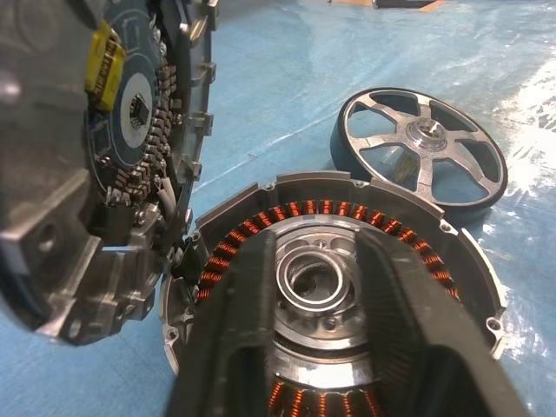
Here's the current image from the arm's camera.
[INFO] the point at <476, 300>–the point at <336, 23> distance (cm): 44.0
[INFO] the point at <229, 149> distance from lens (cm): 22.5
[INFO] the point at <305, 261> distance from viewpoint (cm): 10.1
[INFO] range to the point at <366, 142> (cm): 16.2
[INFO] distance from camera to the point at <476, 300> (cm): 9.9
